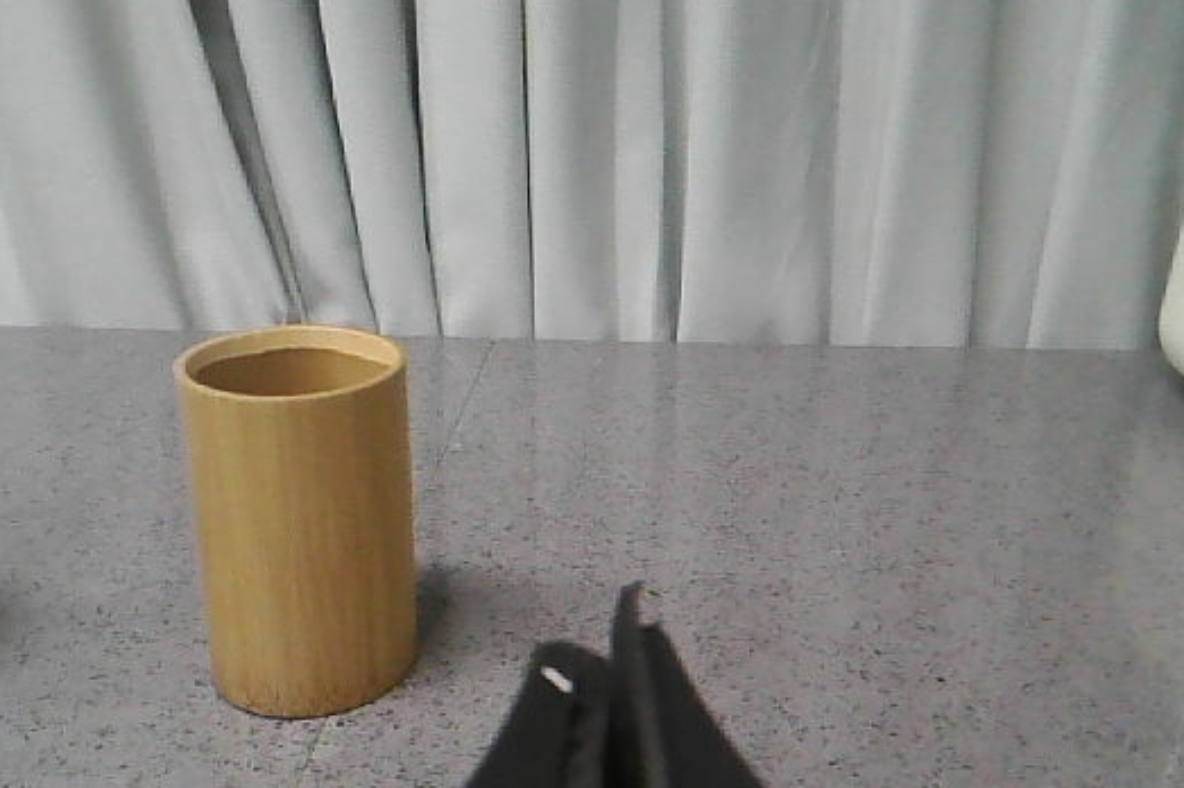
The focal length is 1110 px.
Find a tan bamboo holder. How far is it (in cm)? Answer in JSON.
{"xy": [297, 415], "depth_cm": 37.9}
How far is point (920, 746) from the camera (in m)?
0.409
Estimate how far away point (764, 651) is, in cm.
46.5
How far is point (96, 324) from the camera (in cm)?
86.7
